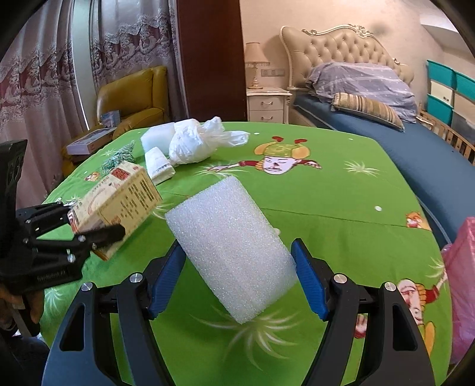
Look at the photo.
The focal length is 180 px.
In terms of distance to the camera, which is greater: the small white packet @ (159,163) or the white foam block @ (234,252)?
small white packet
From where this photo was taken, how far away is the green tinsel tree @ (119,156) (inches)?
11.9
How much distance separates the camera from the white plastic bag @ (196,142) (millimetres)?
260
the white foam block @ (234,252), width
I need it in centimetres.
5.2
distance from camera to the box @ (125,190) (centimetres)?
14.3
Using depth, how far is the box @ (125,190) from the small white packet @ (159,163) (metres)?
0.125
